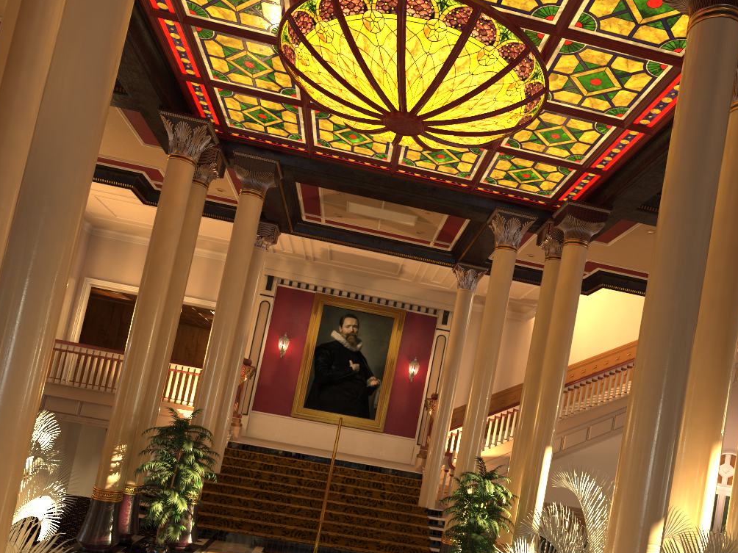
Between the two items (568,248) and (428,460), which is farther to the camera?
(428,460)

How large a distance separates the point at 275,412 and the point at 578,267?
10432 millimetres

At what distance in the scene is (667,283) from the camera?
4.06m

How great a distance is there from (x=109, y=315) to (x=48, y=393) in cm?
675

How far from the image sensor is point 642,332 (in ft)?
13.5

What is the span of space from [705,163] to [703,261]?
64 centimetres

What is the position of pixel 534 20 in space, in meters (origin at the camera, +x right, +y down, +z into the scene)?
(1.50, -2.32, 6.28)

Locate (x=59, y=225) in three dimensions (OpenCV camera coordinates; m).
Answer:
(-1.79, -0.27, 3.98)

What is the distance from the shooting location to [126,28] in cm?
442

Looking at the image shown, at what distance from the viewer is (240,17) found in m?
7.30

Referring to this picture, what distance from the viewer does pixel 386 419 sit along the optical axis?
17.2 m

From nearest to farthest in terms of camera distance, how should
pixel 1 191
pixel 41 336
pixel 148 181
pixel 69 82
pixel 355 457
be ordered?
pixel 41 336 → pixel 69 82 → pixel 1 191 → pixel 148 181 → pixel 355 457

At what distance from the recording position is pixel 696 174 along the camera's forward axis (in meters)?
4.20

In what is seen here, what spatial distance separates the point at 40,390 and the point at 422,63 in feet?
14.8

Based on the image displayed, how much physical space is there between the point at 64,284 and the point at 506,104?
15.8 feet

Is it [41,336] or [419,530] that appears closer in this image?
[41,336]

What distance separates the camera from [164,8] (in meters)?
7.46

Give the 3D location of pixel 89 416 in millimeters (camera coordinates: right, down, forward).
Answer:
(-5762, 2925, 13450)

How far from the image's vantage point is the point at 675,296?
4.01m

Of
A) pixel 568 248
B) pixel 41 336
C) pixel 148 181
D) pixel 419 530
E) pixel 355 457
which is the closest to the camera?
pixel 41 336

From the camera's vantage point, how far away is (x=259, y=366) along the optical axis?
1726cm

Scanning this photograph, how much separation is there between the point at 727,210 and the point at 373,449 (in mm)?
13210

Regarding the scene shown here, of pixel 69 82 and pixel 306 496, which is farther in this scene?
pixel 306 496
